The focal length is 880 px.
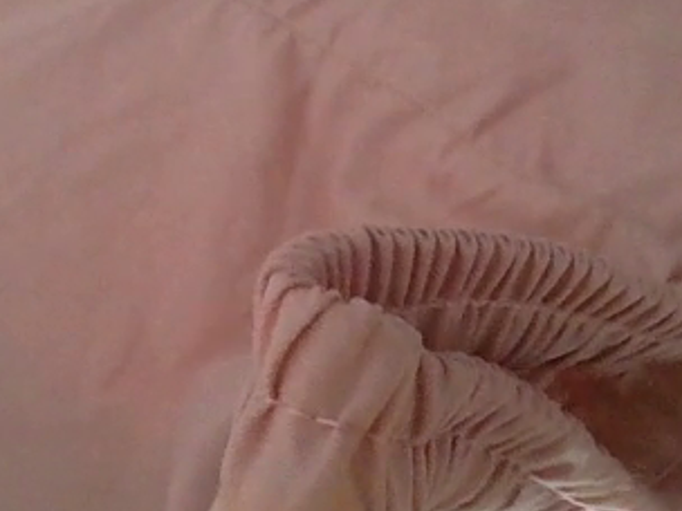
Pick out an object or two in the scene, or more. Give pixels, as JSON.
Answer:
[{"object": "bunched elastic waistband", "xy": [476, 377]}]

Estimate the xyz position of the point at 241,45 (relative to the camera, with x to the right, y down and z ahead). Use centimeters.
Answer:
(-3.7, -7.7, 32.0)

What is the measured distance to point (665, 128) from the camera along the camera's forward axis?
0.748 feet

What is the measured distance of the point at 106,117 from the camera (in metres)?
0.312

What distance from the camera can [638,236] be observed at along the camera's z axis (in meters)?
0.223

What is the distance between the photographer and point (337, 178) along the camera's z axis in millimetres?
291

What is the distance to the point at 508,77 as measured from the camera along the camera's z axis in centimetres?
26.0

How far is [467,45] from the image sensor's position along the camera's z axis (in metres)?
0.269

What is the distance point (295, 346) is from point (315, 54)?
9.36 inches

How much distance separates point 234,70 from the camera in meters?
0.318

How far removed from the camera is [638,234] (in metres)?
0.223

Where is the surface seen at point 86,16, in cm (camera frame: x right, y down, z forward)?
(-9.8, -9.2, 33.1)
